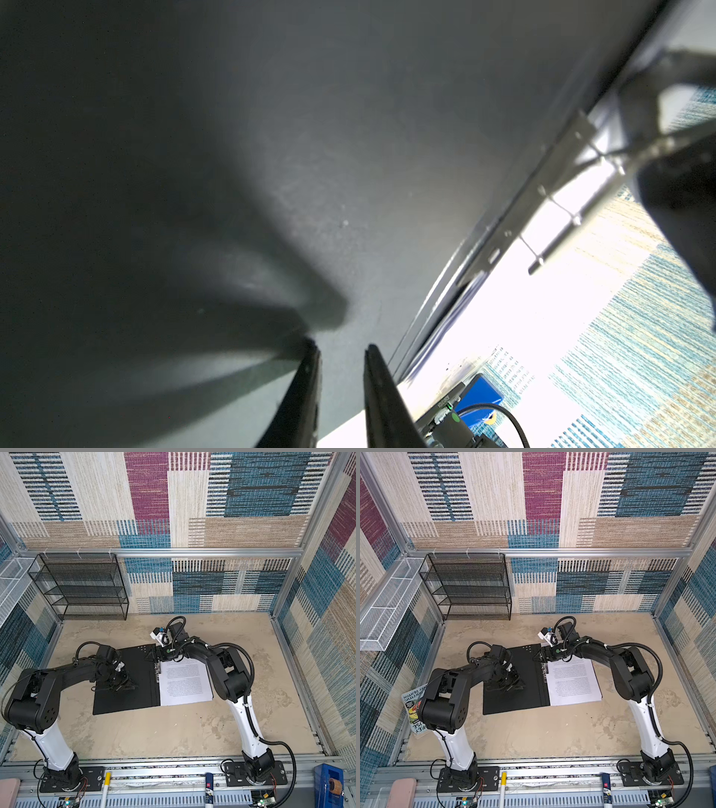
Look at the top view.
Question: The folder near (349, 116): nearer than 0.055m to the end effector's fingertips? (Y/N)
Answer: N

